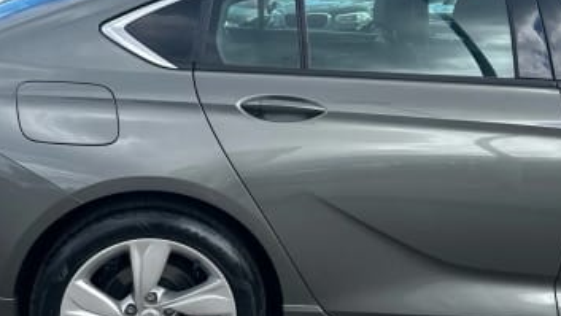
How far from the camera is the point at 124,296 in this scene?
2516 mm

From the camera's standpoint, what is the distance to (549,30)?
2623 mm

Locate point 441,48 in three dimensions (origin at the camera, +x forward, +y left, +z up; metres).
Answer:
(2.62, -0.51, 0.35)

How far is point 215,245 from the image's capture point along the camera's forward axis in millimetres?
2432

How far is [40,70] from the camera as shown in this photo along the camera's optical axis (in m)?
2.44

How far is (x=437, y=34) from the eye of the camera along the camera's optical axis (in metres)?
2.64

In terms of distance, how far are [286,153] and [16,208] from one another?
2.67 ft

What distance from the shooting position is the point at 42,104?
240cm

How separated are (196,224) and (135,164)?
26 cm

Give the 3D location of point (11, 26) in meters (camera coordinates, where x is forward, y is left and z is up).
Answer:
(2.53, 0.84, 0.41)

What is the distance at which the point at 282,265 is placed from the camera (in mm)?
2502

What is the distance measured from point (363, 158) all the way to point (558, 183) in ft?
1.99

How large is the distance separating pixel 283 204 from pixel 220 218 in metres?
0.20

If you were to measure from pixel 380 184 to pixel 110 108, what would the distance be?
0.84 meters

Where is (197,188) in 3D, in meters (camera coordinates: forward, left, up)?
(2.39, 0.24, -0.09)

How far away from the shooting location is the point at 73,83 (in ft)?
7.95

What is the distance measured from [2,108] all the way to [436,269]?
143 centimetres

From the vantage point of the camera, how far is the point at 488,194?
2490 millimetres
